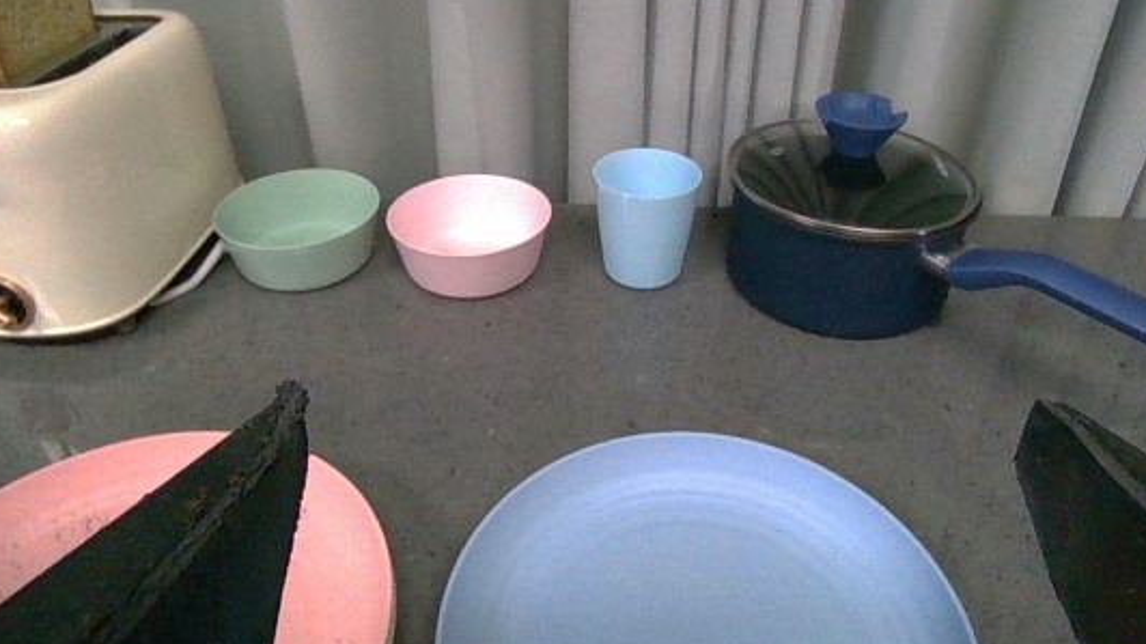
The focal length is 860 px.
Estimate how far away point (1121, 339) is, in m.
0.567
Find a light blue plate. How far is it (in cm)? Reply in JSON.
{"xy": [668, 586], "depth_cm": 39.5}
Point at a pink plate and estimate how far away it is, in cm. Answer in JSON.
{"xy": [334, 632], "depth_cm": 36.3}
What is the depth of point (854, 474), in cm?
46.5
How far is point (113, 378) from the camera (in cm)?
52.6
